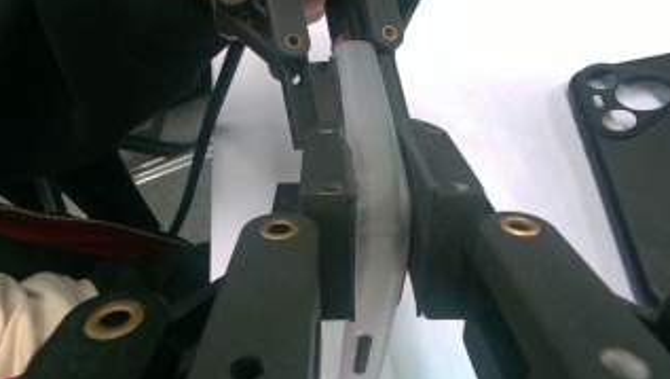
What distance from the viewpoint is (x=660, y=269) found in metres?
0.212

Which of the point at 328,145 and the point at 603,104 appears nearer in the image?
the point at 328,145

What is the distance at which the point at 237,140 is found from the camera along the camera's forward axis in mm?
391

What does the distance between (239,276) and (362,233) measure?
3.1 cm

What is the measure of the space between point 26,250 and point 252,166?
7.64 inches

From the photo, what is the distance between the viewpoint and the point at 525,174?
0.906ft

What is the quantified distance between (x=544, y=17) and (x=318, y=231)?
1.153ft

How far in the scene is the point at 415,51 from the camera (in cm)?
37.9

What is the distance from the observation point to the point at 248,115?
0.407 metres

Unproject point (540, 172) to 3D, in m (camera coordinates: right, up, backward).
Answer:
(0.123, 0.010, -0.273)

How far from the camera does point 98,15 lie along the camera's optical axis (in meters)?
0.231

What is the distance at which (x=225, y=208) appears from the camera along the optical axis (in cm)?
34.8

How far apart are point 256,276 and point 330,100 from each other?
3.18 inches

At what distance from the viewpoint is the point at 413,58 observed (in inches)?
14.77

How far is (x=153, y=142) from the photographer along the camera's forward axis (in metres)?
1.424

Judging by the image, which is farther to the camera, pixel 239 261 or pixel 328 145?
pixel 328 145

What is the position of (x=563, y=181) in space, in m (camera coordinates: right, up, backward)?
(0.133, 0.005, -0.265)

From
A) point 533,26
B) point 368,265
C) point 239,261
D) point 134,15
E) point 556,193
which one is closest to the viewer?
point 239,261

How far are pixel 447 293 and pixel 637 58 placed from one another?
299 millimetres

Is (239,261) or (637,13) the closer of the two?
(239,261)

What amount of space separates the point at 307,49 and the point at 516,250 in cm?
8.9

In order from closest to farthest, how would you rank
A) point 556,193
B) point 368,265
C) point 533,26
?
point 368,265, point 556,193, point 533,26

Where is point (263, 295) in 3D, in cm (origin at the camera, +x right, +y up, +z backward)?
(-1.0, -1.4, -6.2)
